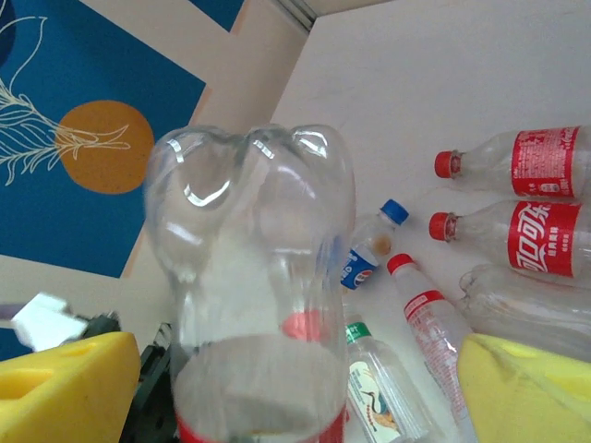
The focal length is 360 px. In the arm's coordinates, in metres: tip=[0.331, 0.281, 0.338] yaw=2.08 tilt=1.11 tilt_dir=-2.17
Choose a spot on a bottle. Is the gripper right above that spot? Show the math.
Bottle: at (440, 329)
Where the gripper would land: (548, 385)
Offset right in the image ≈ -0.064 m
Offset up in the image ≈ 0.047 m
Image right, in the arm's axes = (cos(yaw), sin(yaw)) = (cos(2.08), sin(2.08)) = (-0.487, 0.873)
Image up, in the arm's axes = (-sin(yaw), cos(yaw)) = (-0.873, -0.487)
Move = offset right × image right + offset up × image up = -0.064 × (-0.487, 0.873) + 0.047 × (-0.873, -0.487) = (-0.010, -0.079) m
Target = tip + move = (0.331, 0.281) + (-0.010, -0.079) = (0.321, 0.202) m
Length of the move = √((-0.010)² + (-0.079)²) = 0.080 m
Lined up (within 0.02 m)? 0.080 ≥ 0.02, so no
